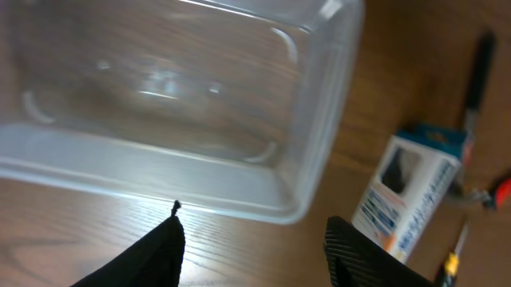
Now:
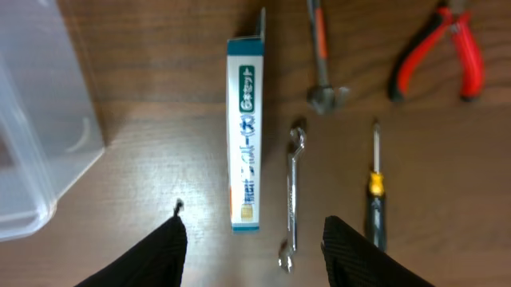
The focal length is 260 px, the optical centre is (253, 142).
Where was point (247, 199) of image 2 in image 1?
[402, 248]
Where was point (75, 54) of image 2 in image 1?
[288, 97]
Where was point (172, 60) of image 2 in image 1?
[350, 126]
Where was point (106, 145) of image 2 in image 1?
[272, 167]
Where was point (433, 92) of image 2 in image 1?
out of view
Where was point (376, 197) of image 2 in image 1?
[449, 274]
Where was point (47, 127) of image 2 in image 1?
[238, 139]
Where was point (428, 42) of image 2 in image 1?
out of view
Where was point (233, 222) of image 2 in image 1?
hidden
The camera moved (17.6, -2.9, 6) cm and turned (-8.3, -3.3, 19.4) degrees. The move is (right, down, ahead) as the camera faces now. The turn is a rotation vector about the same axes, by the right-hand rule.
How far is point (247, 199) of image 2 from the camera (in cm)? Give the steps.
Same point in image 1: (402, 248)
Lens distortion: small
With the camera's turn undone = (402, 248) rotated by (8.3, 3.3, -19.4) degrees = (438, 153)
Disparity in x = 438 − 247 = 191 px
Pixels from centre = 438 − 253 = 185 px
Depth = (focal length × move right − pixels from centre × move ahead) / disparity = (260 × 17.6 − 185 × 6) / 191 = (4576 − 1110) / 191 = 3466 / 191 = 18.1 cm
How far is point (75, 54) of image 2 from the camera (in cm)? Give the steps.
Same point in image 1: (288, 97)
Lens distortion: small
With the camera's turn undone = (288, 97) rotated by (8.3, 3.3, -19.4) degrees = (280, 45)
Disparity in x = 280 − 75 = 205 px
Pixels from centre = 280 − 253 = 27 px
Depth = (focal length × move right − pixels from centre × move ahead) / disparity = (260 × 17.6 − 27 × 6) / 205 = (4576 − 162) / 205 = 4414 / 205 = 21.5 cm
